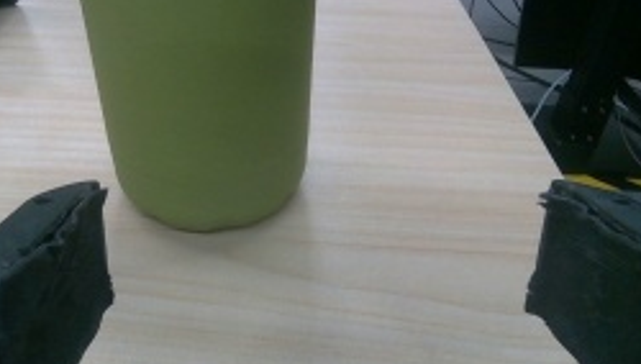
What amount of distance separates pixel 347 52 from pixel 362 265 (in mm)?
161

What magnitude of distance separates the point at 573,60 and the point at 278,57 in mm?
1408

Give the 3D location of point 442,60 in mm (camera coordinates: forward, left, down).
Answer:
(312, -66, -67)

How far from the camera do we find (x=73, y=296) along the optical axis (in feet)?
0.26

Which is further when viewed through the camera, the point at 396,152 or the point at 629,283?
the point at 396,152

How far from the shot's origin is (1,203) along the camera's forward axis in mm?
193

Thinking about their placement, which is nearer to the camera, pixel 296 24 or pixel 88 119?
pixel 296 24

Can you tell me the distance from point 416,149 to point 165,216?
111mm

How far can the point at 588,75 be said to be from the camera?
1322 millimetres

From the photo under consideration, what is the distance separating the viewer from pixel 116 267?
6.84 inches

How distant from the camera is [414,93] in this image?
28.0cm

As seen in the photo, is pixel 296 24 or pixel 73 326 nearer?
pixel 73 326

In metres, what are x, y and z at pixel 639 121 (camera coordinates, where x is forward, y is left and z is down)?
(1.347, -0.729, -0.139)

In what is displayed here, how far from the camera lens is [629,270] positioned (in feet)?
0.26

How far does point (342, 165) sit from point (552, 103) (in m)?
1.38

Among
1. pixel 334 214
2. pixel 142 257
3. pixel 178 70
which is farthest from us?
pixel 334 214

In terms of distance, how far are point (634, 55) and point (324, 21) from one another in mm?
1223

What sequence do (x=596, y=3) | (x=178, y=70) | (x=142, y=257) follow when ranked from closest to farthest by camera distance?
(x=178, y=70) < (x=142, y=257) < (x=596, y=3)

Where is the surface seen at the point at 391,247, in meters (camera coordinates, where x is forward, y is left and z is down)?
(0.193, -0.023, 0.022)

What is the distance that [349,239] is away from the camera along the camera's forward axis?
19.4cm

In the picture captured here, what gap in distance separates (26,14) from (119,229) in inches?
8.71

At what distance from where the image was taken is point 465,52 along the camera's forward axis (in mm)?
322

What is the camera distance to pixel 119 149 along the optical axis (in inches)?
7.00
